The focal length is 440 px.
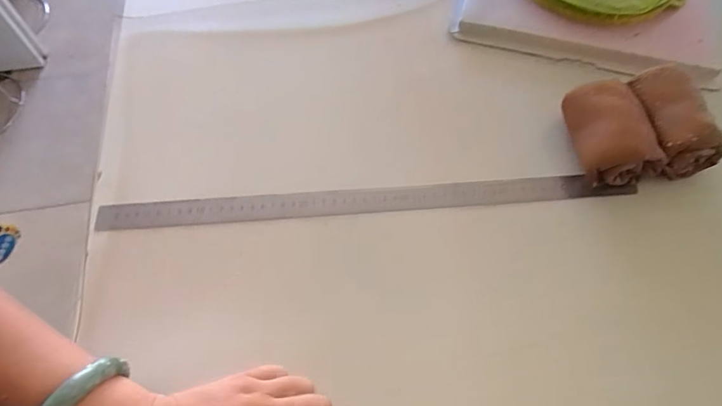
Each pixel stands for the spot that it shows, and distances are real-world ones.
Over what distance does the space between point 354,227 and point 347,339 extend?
0.107 m

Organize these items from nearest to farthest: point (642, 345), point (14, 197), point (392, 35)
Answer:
point (642, 345) < point (392, 35) < point (14, 197)

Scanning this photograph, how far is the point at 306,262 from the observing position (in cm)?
43.2

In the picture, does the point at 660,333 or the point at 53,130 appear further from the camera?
the point at 53,130

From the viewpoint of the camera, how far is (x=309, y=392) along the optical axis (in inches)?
12.94

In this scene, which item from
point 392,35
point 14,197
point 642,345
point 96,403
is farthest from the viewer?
point 14,197

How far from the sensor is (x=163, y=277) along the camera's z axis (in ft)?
1.384

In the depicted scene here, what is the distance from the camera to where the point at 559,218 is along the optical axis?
44.1 centimetres

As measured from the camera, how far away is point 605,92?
44.1 cm

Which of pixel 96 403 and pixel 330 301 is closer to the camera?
pixel 96 403

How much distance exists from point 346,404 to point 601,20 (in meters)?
0.519

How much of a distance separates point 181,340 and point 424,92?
41.6 centimetres

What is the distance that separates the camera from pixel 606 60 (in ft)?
1.772

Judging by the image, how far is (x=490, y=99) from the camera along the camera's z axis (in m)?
0.575

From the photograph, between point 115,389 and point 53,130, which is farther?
point 53,130

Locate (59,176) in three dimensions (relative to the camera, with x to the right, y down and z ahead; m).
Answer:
(-1.133, -0.099, 1.670)

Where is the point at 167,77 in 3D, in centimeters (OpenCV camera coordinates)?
(-25.7, -16.6, 59.0)

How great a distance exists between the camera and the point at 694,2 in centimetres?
55.7

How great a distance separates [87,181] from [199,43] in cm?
141.4

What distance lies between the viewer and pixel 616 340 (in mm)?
397

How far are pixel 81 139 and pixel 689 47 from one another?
73.86 inches

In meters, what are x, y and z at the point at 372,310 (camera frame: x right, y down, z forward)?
(0.011, 0.104, 0.429)

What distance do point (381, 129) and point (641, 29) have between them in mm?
341
